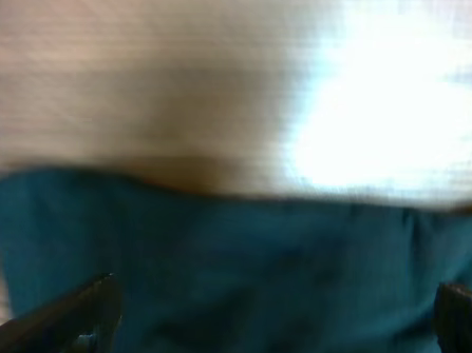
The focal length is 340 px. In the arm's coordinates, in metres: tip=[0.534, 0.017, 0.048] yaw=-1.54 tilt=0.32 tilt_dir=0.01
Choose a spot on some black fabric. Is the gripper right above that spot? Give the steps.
Black fabric: pixel (289, 279)
Going straight down, the gripper lands at: (276, 233)
Error right in the image ≈ 0.006 m
Error up in the image ≈ -0.021 m
Image right, in the arm's axes = (cos(yaw), sin(yaw)) = (cos(-1.54), sin(-1.54)) = (0.031, -1.000)
Image up, in the arm's axes = (-sin(yaw), cos(yaw)) = (1.000, 0.031)
Move = error right × image right + error up × image up = 0.006 × (0.031, -1.000) + (-0.021) × (1.000, 0.031) = (-0.021, -0.007) m
Goal = tip + move = (0.534, 0.017) + (-0.021, -0.007) = (0.513, 0.010) m
Distance to move = √((-0.021)² + (-0.007)²) = 0.022 m
Lined up (within 0.02 m)? 0.022 ≥ 0.02, so no
